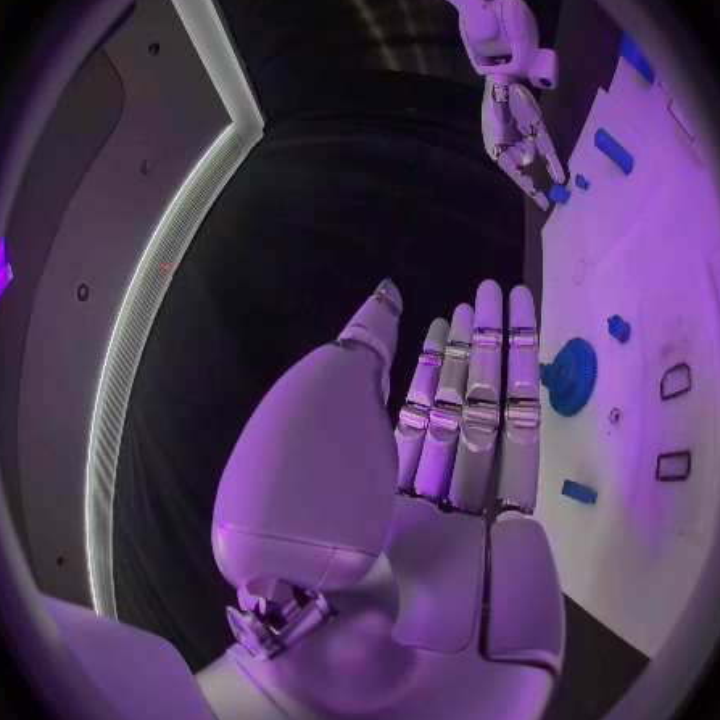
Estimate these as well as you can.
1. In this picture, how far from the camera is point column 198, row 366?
Along the camera's viewing axis, point column 198, row 366 is 0.736 meters out.
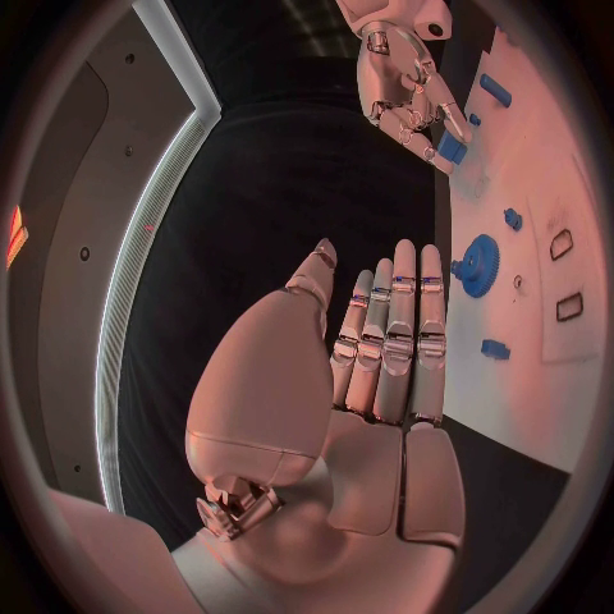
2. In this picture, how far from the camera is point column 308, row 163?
Along the camera's viewing axis, point column 308, row 163 is 0.715 meters out.
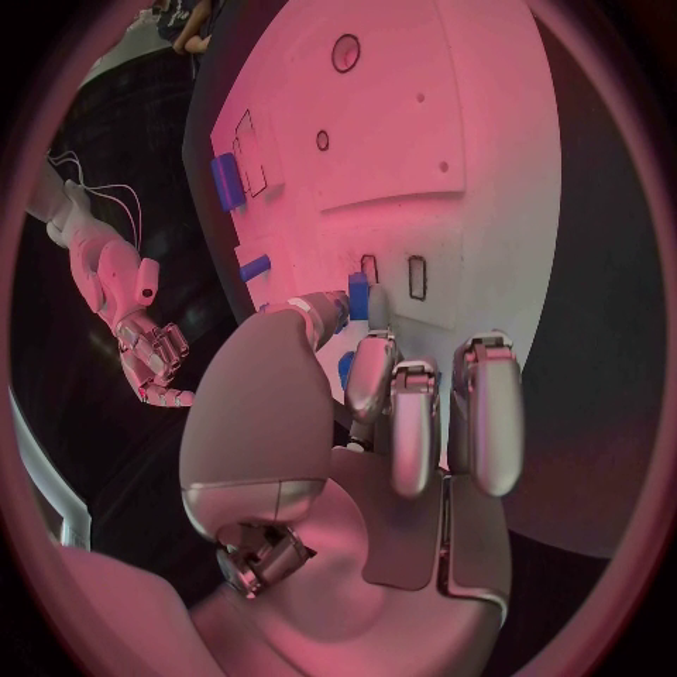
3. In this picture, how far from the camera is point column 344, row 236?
Along the camera's viewing axis, point column 344, row 236 is 0.139 meters out.
